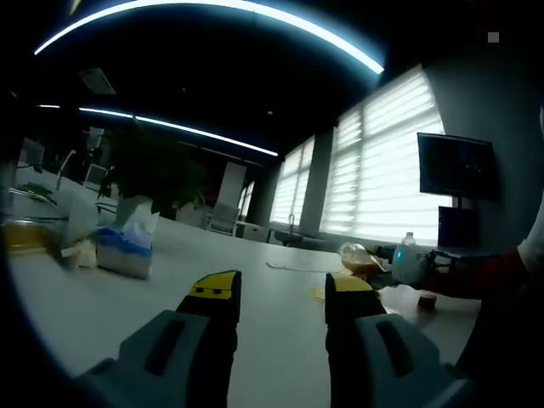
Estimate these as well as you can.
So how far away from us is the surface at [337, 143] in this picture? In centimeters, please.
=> 262.4 cm
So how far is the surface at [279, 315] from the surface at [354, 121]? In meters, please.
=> 2.668 m
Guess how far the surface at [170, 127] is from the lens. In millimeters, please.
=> 3526 mm
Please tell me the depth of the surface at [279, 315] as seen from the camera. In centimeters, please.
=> 27.0 cm
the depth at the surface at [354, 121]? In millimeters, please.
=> 2305 mm
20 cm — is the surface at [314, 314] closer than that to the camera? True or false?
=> false
